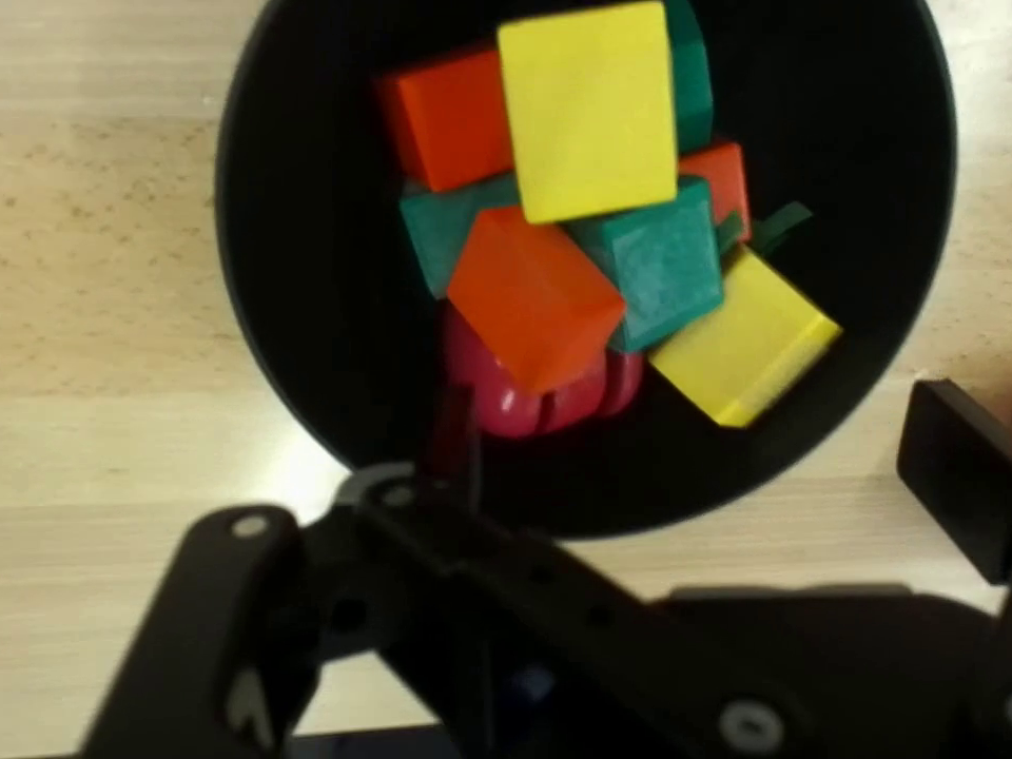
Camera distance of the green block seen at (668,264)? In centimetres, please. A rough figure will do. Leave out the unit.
18
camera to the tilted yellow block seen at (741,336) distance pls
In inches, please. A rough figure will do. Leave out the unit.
8
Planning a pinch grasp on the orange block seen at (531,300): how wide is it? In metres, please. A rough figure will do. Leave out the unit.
0.04
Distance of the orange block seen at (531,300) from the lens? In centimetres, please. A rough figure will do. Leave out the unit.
17
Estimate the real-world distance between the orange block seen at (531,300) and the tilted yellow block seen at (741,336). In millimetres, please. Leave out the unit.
64
